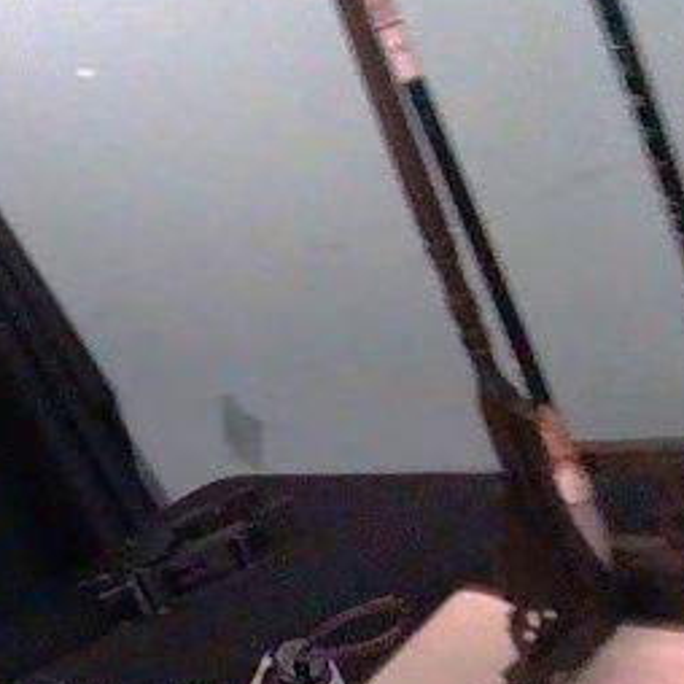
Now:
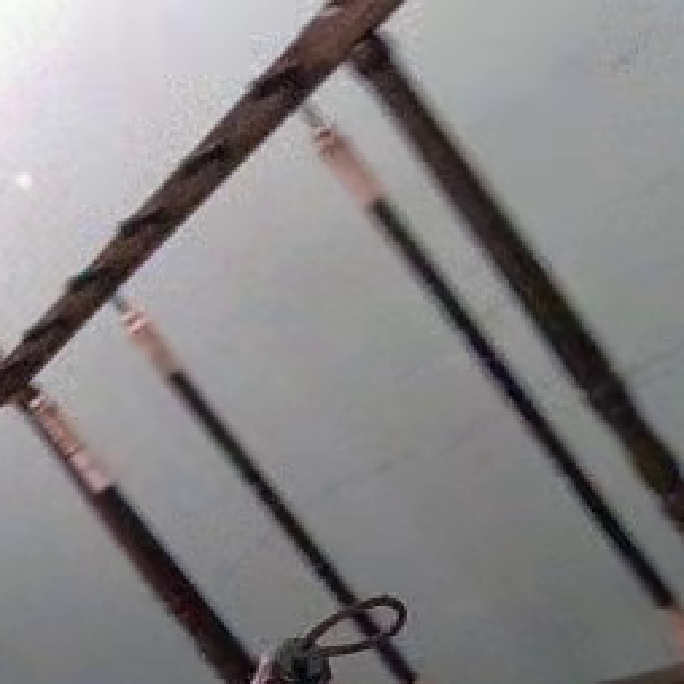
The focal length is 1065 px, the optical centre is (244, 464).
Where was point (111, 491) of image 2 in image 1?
[417, 84]
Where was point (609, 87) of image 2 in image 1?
out of view
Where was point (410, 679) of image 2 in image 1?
out of view
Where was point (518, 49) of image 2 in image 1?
out of view
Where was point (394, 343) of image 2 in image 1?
out of view
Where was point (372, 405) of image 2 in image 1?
out of view
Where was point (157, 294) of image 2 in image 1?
out of view
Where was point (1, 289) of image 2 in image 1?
out of view
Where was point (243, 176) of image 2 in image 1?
out of view
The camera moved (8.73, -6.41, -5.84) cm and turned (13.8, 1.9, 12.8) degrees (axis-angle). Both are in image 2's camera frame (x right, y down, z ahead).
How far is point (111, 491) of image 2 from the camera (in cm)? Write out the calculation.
Match in image 1: (417, 84)
Lens distortion: small
Without the rotation = (417, 84) rotated by (-13.8, -1.9, -12.8) degrees = (317, 331)
Parallax in x = 317 - 111 = 206 px
Pixels from centre = 317 - 244 = 73 px
Depth = (focal length * move right - pixels from centre * move ahead) / parallax = (1065 * 8.73 - 73 * (-5.84)) / 206 = (9297.45 - (-426.32)) / 206 = 9723.77 / 206 = 47.2 cm
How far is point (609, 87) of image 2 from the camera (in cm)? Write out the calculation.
Match in image 1: out of view, so can't triangulate
Estimated depth ~ 42.4 cm
